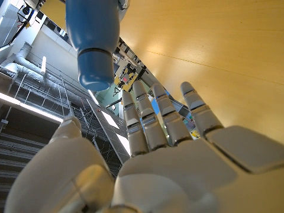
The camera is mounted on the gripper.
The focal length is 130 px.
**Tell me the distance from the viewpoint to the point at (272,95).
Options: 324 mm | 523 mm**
523 mm

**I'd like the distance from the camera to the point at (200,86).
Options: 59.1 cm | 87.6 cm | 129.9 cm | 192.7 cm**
87.6 cm

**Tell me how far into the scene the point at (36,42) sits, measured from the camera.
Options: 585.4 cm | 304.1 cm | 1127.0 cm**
585.4 cm

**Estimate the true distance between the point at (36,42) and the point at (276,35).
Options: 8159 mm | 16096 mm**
8159 mm

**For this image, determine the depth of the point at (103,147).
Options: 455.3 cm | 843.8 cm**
455.3 cm

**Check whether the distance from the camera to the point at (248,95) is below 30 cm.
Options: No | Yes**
No

